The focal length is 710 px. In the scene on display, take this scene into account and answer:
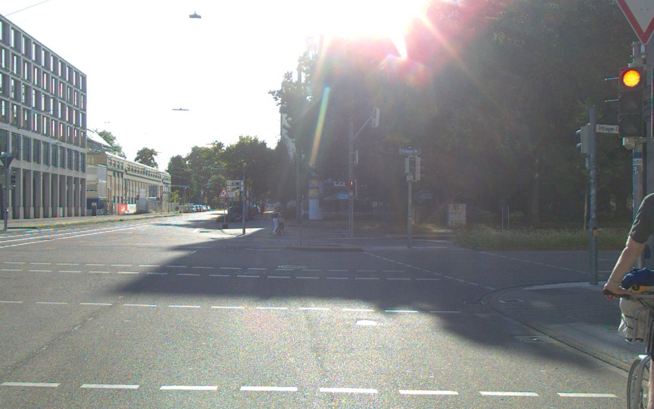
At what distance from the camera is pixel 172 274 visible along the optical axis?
1610cm

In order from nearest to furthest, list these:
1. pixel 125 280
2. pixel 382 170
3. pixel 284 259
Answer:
pixel 125 280 < pixel 284 259 < pixel 382 170

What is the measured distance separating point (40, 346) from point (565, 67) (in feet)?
136

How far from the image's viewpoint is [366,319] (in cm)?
1045

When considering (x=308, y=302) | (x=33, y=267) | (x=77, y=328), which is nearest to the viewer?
(x=77, y=328)

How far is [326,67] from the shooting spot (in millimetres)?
48726

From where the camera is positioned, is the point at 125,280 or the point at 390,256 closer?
the point at 125,280

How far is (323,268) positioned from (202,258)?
433 cm

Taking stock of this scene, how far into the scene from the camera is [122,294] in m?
12.4

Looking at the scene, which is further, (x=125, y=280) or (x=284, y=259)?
(x=284, y=259)

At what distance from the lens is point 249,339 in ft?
27.8

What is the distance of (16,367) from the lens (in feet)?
21.9

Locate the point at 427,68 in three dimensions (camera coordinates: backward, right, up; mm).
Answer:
(-43606, 6088, 7898)

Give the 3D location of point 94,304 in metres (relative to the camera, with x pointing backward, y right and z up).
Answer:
(-10.97, -3.64, -1.49)

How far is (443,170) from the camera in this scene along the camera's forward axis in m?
46.7

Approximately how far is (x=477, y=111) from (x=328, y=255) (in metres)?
23.1

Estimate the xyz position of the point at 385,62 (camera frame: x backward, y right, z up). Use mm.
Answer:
(-44437, 3663, 8449)

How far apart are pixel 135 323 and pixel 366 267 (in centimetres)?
1019

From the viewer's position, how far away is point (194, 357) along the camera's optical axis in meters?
7.65

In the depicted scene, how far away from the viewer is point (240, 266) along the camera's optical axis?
18.5 metres

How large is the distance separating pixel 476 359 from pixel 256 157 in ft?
223

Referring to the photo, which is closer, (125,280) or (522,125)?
(125,280)

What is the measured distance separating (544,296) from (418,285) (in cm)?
299
